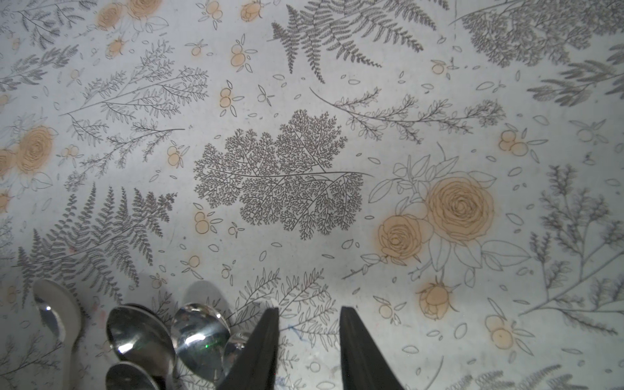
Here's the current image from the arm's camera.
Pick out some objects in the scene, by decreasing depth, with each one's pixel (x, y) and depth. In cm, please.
- shiny metal spoon: [136, 336], 14.4 cm
- shiny metal spoon: [200, 334], 13.7 cm

